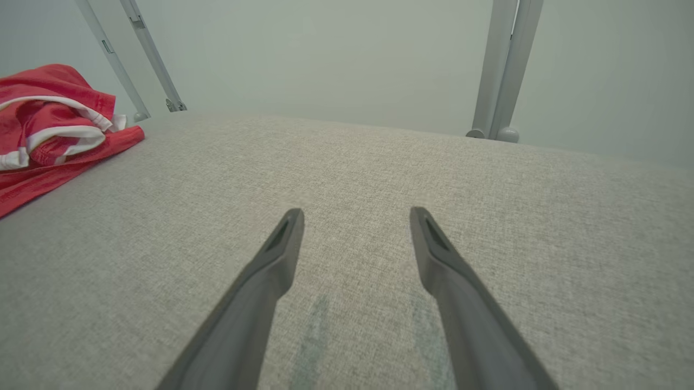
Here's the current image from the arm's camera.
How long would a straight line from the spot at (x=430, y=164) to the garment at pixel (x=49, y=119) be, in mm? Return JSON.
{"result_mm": 389}

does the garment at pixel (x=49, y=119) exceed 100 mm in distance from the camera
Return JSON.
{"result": true}

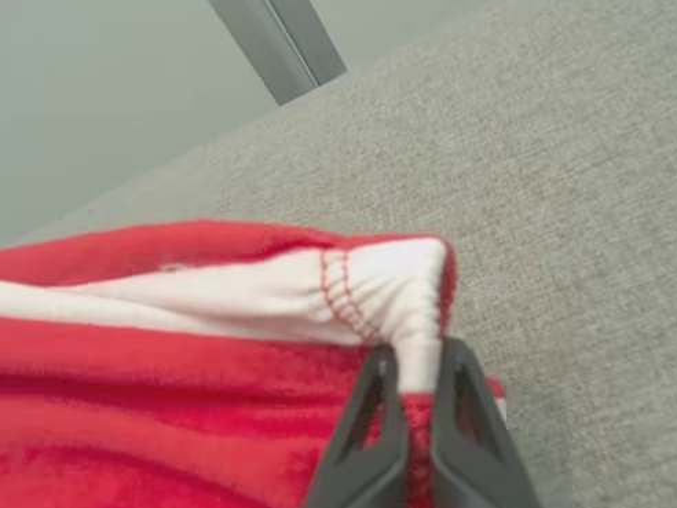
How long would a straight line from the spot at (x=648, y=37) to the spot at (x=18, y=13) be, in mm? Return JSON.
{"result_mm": 534}

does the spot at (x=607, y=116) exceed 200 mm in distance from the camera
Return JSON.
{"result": false}

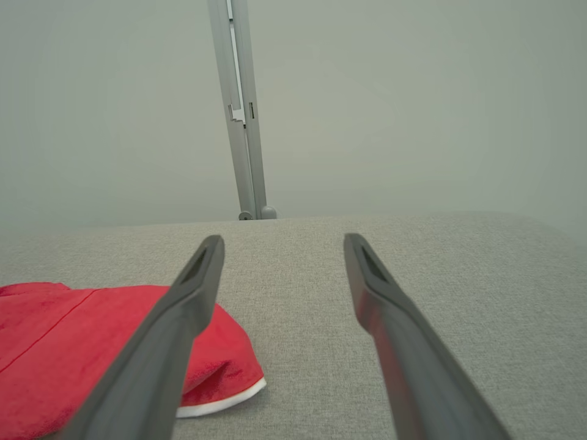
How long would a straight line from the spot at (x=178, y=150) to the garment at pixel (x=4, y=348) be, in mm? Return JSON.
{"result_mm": 563}

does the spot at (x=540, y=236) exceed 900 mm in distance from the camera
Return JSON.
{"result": false}

